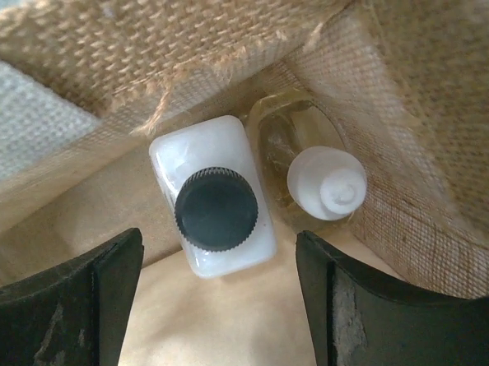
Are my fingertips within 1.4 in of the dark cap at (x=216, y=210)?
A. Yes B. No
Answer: A
